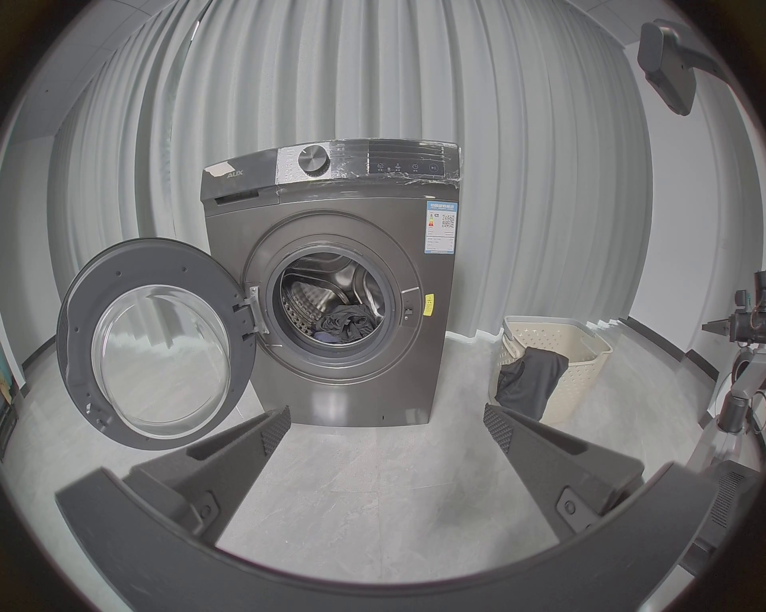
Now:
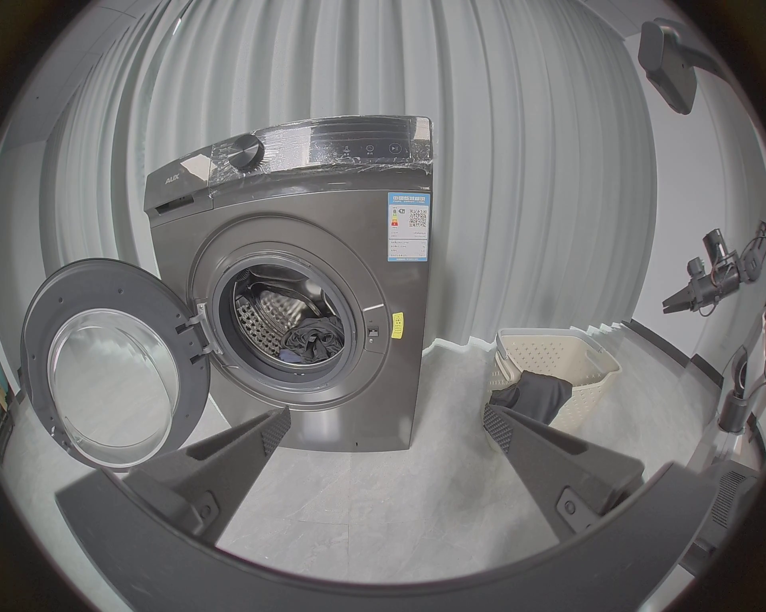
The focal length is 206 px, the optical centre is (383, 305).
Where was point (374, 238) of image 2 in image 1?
[415, 235]
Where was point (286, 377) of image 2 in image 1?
[324, 354]
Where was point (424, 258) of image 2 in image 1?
[451, 252]
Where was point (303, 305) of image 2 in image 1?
[332, 295]
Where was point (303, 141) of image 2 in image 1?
[362, 155]
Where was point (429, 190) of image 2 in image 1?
[457, 200]
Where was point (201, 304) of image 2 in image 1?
[254, 287]
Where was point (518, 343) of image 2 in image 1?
[522, 328]
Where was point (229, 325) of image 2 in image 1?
[276, 308]
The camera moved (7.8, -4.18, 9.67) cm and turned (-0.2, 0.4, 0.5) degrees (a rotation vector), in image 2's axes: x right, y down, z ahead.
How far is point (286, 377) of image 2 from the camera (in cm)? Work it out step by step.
Match in image 1: (324, 354)
Lens distortion: too large to triangulate
Depth by eye ≈ 48.1 cm
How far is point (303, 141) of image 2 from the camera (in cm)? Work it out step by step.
Match in image 1: (362, 155)
Lens distortion: too large to triangulate
Depth by eye ≈ 25.6 cm
